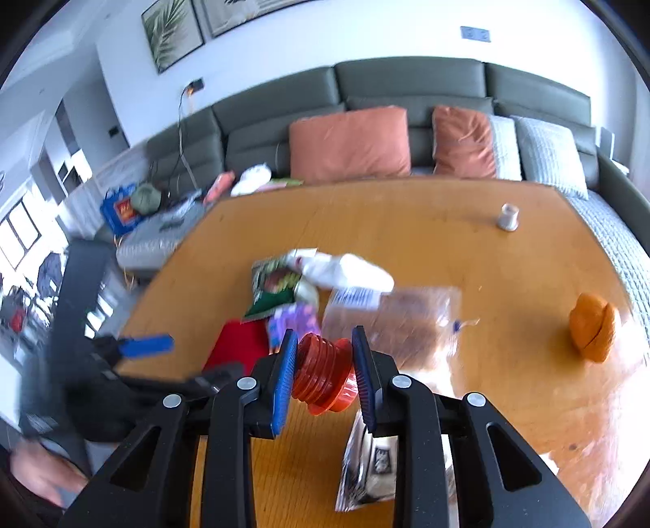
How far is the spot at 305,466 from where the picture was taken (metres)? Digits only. 0.145
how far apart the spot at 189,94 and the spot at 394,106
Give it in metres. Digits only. 1.400
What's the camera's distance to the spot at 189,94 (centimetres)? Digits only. 121.6
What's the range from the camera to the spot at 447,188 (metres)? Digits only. 0.360
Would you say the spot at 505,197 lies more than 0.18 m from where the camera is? yes
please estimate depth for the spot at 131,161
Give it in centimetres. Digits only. 142.7
